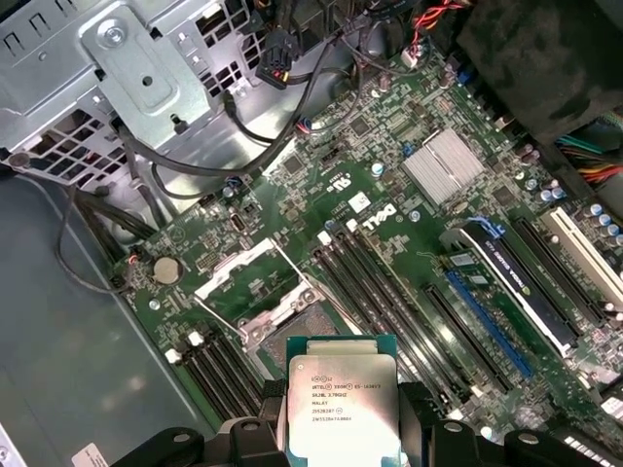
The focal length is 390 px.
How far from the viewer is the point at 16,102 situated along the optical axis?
22.1 centimetres

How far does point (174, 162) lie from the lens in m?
0.232

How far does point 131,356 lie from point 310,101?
229 millimetres

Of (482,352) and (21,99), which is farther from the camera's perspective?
(482,352)

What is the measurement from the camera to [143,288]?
0.290 meters

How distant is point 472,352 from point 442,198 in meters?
0.111

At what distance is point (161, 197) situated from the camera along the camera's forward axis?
311 millimetres

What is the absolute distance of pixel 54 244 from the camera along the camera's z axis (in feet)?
0.855

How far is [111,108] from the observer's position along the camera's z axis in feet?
0.789

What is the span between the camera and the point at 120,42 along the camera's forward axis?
219 millimetres

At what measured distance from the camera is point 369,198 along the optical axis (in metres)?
0.288

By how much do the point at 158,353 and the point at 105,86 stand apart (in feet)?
0.603

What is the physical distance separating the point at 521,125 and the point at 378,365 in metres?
0.226

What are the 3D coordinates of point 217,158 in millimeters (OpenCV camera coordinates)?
(-76, -65, 310)

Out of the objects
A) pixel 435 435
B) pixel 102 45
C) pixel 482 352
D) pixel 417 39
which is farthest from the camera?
pixel 417 39

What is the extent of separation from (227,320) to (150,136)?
140 millimetres

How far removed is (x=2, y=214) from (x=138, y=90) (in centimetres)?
11.7

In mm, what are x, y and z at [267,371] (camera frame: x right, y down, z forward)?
(-32, 96, 278)

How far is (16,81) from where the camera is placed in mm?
222

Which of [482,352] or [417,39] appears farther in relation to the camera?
[417,39]

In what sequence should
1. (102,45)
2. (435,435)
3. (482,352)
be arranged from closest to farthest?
(435,435) → (102,45) → (482,352)

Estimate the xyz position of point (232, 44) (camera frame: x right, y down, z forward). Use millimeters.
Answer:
(-55, -135, 266)

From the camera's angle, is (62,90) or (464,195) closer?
(62,90)
